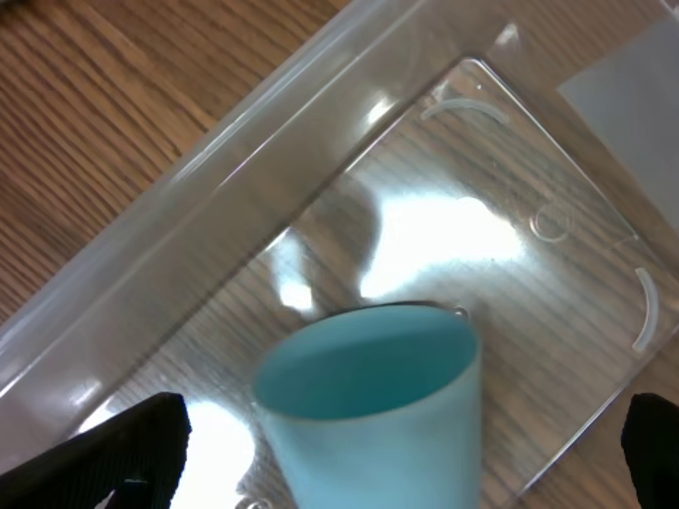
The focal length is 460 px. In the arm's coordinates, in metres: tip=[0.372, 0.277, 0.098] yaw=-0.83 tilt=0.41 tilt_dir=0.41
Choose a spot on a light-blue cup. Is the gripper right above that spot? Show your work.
Light-blue cup: at (398, 347)
Going straight down, the gripper lands at: (367, 324)
Gap right in the image ≈ 0.013 m
Gap up in the image ≈ -0.009 m
Image right, in the arm's axes = (cos(yaw), sin(yaw)) = (cos(-0.83), sin(-0.83)) = (0.675, -0.738)
Image up, in the arm's axes = (-sin(yaw), cos(yaw)) = (0.738, 0.675)
Move = gap right × image right + gap up × image up = 0.013 × (0.675, -0.738) + (-0.009) × (0.738, 0.675) = (0.002, -0.016) m
Goal = tip + move = (0.372, 0.277) + (0.002, -0.016) = (0.374, 0.261) m
Length of the move = √(0.002² + (-0.016)²) = 0.016 m
Lined up (within 0.02 m)? 0.016 < 0.02, so yes
